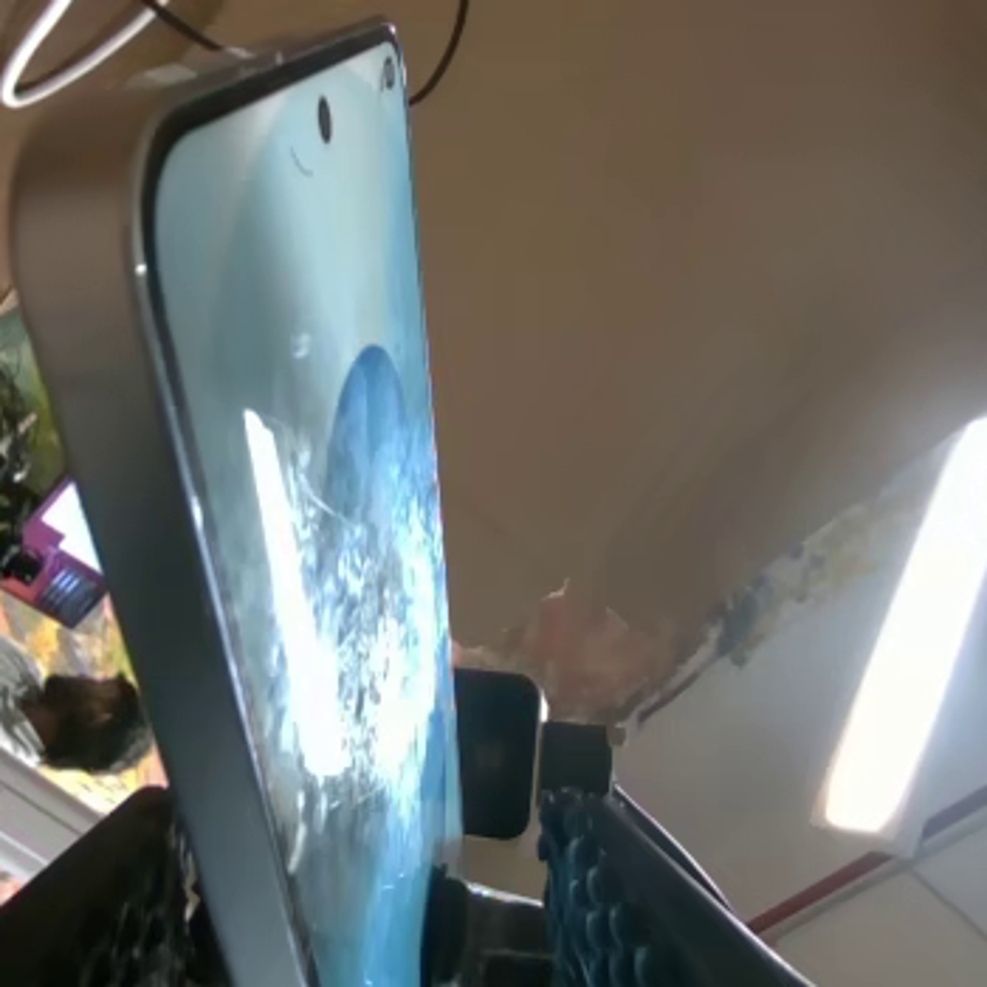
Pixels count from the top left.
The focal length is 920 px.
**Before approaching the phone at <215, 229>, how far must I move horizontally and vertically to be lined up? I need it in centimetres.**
Left: 0.9 centimeters; up: 6.3 centimeters

